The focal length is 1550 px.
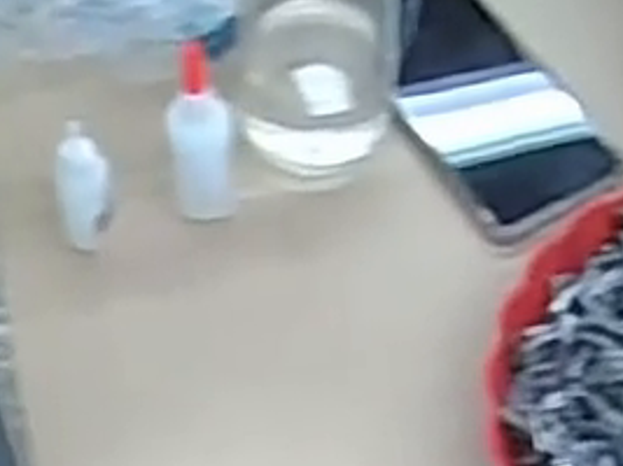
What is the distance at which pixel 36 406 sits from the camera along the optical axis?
0.706 meters

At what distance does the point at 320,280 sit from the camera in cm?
75.3

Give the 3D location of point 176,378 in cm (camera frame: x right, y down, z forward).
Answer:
(-6.4, 6.9, 72.7)

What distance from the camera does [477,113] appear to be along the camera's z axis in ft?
2.779

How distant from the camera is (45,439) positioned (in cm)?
69.8

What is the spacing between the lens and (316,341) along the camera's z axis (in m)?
0.740

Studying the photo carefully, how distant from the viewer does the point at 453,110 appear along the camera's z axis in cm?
85.2

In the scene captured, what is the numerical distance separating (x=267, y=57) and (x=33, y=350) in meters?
0.178

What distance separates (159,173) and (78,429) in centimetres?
14.0

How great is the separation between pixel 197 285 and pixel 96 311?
0.166ft

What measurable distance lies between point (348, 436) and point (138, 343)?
11.0 centimetres

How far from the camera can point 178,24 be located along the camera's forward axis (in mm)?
782

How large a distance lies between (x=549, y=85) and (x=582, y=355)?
221 mm

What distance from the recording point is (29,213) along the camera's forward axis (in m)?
0.753

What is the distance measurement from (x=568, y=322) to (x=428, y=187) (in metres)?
0.121

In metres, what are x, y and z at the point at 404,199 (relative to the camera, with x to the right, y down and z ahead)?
(0.045, -0.016, 0.764)

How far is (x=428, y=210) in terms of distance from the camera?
0.760 metres

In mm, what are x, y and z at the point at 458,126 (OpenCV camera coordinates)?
(79, -57, 842)
